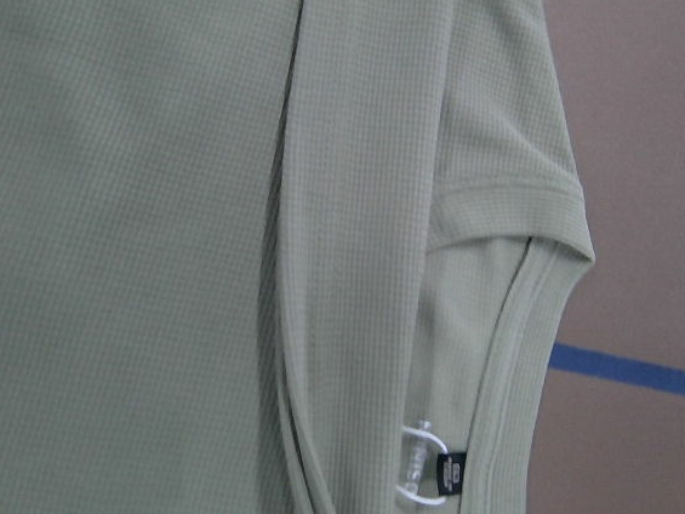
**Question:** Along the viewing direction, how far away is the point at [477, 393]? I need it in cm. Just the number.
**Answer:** 20.2

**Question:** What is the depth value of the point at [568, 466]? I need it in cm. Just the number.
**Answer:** 21.1

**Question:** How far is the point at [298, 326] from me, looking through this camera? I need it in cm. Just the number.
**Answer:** 18.7

